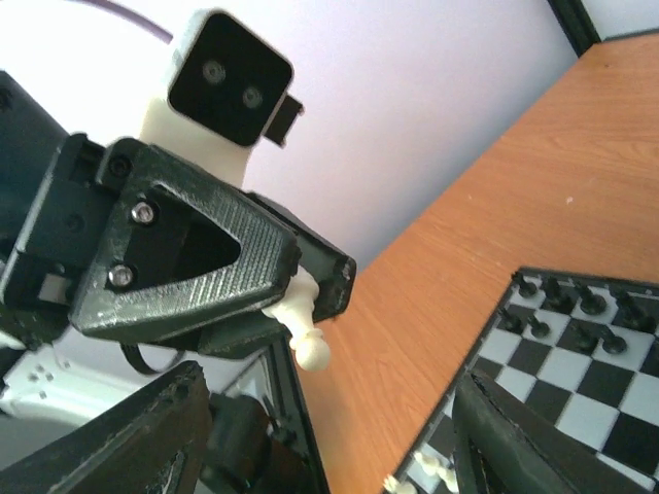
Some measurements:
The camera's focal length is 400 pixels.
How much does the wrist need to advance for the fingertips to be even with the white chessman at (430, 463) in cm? Approx. 15.0 cm.
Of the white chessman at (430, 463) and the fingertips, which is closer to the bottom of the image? The white chessman at (430, 463) is nearer the bottom of the image than the fingertips.
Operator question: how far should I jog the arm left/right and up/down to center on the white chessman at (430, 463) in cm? Shift 8.4 cm right and 25.4 cm down.
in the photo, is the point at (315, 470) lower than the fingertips Yes.
